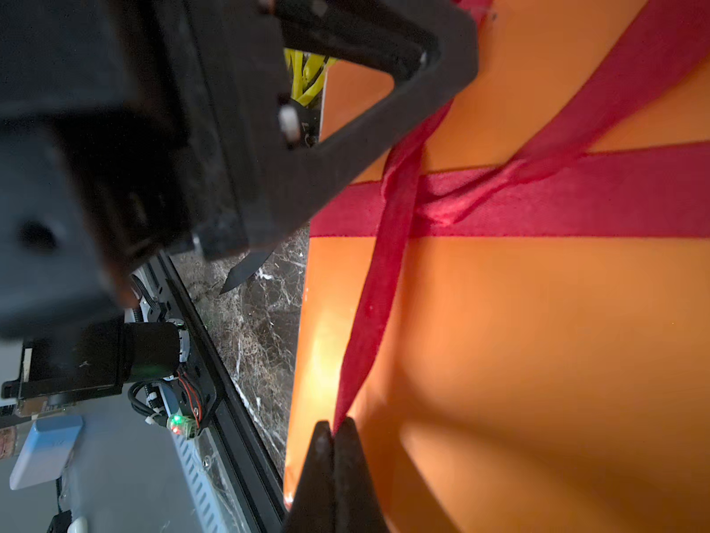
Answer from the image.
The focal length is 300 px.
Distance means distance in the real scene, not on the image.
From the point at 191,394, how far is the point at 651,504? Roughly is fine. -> 0.37 m.
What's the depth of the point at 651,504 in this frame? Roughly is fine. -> 0.07 m.
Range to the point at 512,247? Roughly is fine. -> 0.08 m.
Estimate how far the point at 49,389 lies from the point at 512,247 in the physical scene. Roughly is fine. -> 0.36 m.
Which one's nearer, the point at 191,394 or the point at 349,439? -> The point at 349,439.
